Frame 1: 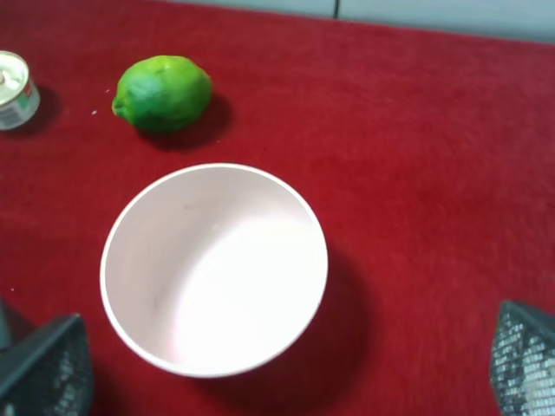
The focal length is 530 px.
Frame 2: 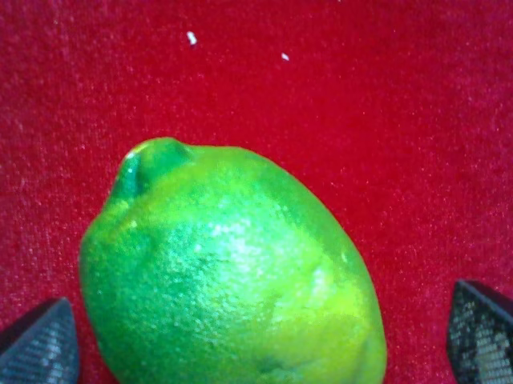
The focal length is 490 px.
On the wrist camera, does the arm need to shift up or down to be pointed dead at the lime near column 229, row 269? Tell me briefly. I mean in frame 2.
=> Up, as the camera sees it.
